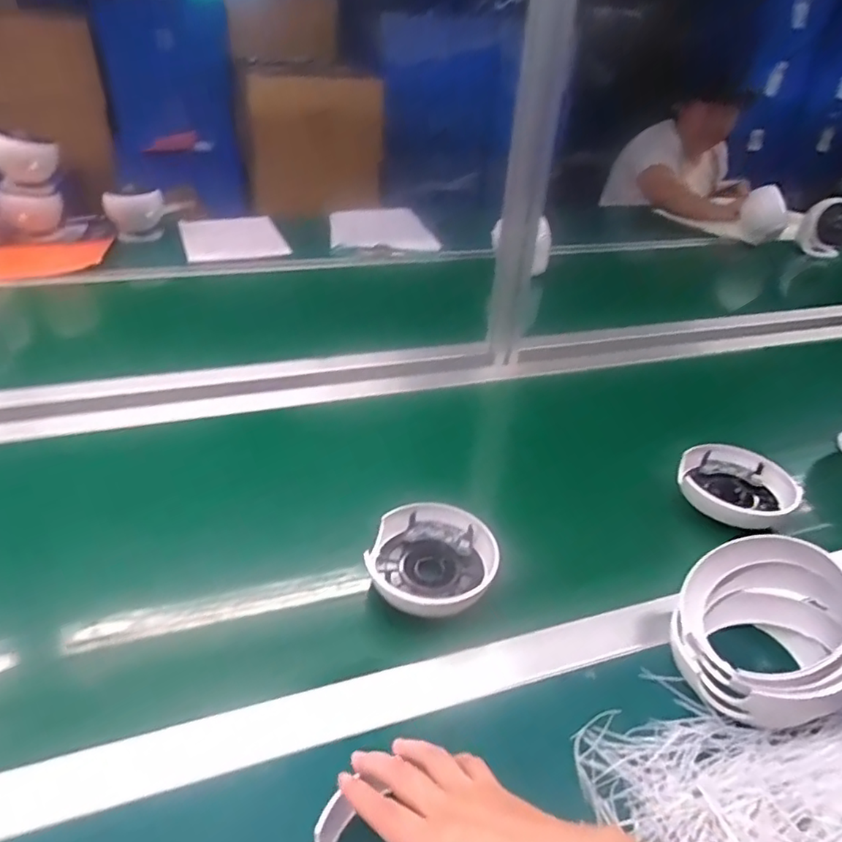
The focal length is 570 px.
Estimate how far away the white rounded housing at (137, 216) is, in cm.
128.0
